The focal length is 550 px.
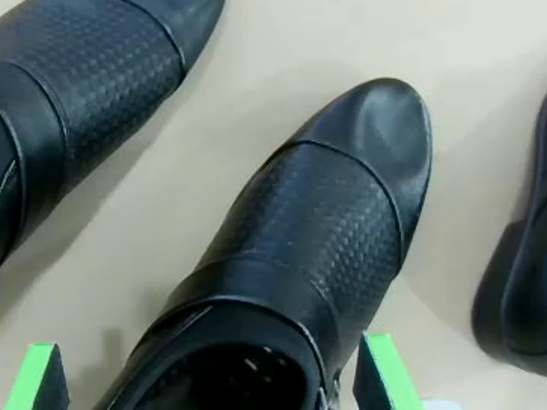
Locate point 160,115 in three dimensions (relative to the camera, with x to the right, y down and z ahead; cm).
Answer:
(-5.6, -4.5, 26.6)

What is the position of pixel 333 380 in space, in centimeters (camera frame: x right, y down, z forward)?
(2.3, 6.5, 19.5)

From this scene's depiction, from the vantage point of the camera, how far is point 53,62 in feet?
0.633

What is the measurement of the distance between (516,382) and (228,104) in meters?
0.238

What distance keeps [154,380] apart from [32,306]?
0.349 feet

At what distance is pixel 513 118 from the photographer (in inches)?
12.90

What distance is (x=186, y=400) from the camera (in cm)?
18.2

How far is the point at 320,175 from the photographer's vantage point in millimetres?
236

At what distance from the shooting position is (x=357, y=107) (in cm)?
26.1

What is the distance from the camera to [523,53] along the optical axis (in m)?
0.339

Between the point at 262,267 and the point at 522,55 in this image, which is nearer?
the point at 262,267

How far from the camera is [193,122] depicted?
270mm

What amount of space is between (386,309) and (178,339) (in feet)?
0.490

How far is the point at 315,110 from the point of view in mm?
289

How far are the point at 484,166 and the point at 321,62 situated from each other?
0.383ft

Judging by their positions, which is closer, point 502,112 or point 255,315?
point 255,315

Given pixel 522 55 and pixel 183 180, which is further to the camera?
pixel 522 55

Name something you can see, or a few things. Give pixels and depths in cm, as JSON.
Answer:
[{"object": "black dress shoe", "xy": [330, 222], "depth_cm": 22.1}]
